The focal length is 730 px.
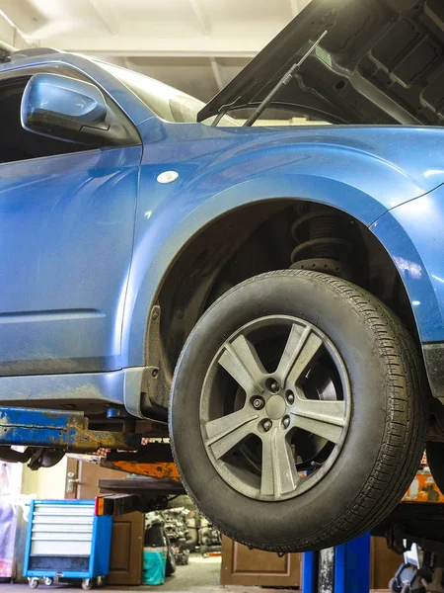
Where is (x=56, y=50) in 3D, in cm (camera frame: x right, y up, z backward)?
(-56, 83, -246)

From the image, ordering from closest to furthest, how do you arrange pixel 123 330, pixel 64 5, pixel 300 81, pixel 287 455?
pixel 287 455
pixel 123 330
pixel 300 81
pixel 64 5

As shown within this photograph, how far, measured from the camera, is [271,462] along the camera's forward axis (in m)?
1.61

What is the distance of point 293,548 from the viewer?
162 cm

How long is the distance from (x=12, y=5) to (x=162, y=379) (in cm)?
624

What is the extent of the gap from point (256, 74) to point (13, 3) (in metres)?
5.84

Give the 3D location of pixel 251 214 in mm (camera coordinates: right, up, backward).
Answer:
(77, 215, -1926)

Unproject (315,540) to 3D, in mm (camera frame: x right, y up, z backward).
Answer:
(202, -528, -1580)

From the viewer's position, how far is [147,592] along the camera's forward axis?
7.36m

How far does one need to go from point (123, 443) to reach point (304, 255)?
85cm

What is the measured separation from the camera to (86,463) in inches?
363

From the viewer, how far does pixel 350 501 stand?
1.52m

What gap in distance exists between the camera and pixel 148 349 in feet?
6.22

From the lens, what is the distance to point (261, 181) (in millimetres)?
1774

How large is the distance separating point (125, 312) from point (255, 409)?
1.53 feet

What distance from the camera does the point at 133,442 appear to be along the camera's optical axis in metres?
2.37

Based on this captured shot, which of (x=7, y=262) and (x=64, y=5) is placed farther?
(x=64, y=5)

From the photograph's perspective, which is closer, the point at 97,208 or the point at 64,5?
the point at 97,208

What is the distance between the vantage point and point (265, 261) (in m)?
2.19

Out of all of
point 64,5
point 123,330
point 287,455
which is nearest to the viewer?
point 287,455

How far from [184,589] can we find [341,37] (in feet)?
22.0

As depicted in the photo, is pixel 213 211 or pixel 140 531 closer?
pixel 213 211

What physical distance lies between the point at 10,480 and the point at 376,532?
18.7 feet
